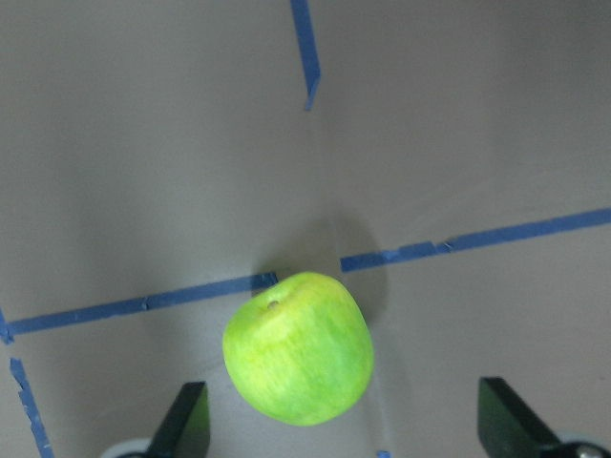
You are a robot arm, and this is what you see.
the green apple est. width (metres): 0.078
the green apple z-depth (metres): 0.234
